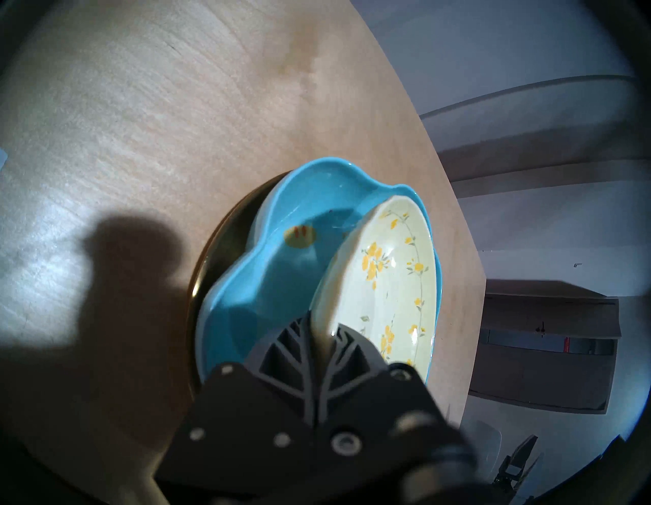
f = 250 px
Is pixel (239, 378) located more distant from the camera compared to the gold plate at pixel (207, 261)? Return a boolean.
false

